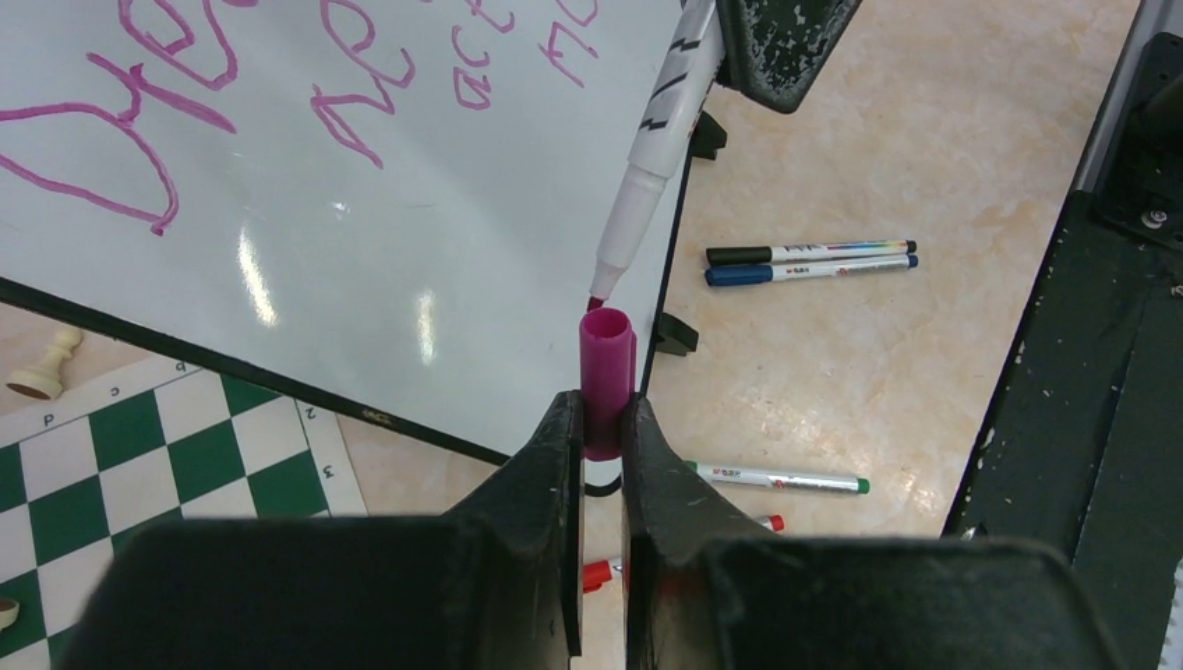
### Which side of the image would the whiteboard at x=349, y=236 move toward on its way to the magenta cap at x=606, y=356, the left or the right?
right

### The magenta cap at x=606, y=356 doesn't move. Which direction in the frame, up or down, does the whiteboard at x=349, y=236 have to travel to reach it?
down

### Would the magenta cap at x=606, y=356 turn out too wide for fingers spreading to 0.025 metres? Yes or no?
no

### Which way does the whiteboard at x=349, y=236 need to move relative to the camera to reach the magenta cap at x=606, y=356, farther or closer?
closer

